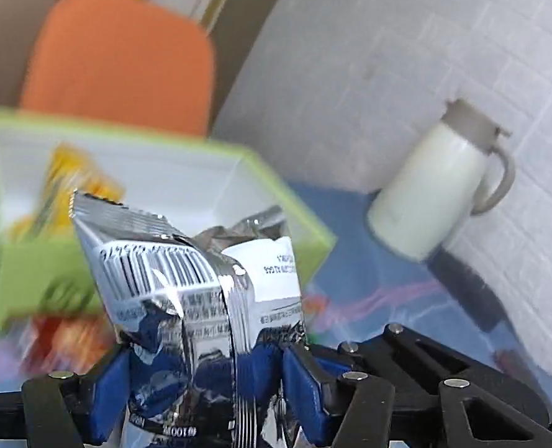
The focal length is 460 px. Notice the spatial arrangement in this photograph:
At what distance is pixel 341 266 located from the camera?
1.956ft

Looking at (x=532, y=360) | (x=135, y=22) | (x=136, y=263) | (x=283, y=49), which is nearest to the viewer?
(x=136, y=263)

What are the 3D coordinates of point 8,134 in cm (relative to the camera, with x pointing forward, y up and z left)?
(33.1, 7.7, 21.7)

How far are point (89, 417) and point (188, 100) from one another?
824 mm

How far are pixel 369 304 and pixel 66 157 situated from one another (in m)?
0.385

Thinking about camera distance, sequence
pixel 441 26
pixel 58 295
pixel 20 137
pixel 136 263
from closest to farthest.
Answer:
1. pixel 136 263
2. pixel 58 295
3. pixel 20 137
4. pixel 441 26

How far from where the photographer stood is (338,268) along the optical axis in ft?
1.933

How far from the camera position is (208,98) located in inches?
34.65

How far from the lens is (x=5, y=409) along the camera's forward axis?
7.7 centimetres

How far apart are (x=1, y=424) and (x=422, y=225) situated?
0.699m

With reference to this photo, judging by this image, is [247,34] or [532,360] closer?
[532,360]

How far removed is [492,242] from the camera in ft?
2.420

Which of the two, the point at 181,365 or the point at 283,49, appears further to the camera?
the point at 283,49

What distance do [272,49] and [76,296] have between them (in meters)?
1.046

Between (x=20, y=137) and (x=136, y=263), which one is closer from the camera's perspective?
(x=136, y=263)

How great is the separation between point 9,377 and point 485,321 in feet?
2.174

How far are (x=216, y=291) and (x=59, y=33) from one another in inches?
27.41

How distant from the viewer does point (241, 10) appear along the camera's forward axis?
1166 mm

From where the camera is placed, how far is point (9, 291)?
244 mm

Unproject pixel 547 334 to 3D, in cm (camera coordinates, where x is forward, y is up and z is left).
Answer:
(64.7, -16.9, -44.9)

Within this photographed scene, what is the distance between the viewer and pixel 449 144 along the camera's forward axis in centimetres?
67.3

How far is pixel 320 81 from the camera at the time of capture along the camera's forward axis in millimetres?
1051

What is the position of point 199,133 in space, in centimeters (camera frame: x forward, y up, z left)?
(88.9, 17.8, 14.8)
